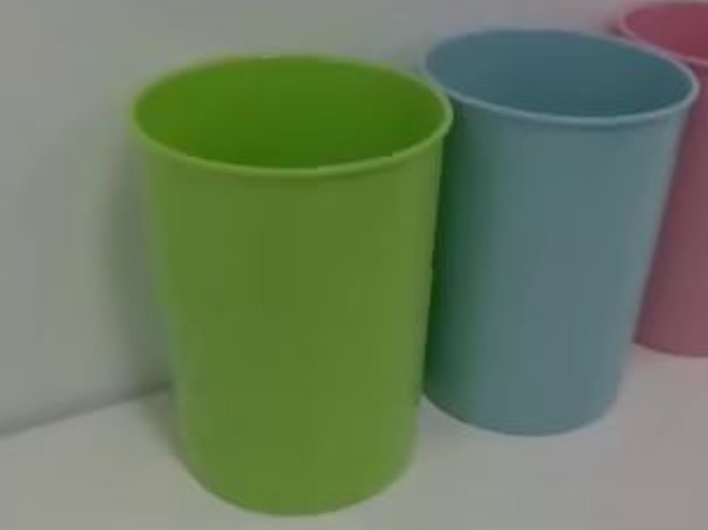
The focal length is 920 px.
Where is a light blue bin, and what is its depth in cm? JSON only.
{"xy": [557, 183], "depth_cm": 49.7}
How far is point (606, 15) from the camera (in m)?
0.67
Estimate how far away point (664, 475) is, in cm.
58.0
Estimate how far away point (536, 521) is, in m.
0.54
